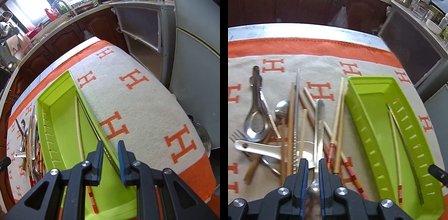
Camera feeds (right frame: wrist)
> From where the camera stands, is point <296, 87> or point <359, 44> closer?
point <296, 87>
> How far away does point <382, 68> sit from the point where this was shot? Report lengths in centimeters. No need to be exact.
39
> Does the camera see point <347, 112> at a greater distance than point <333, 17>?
Nope.
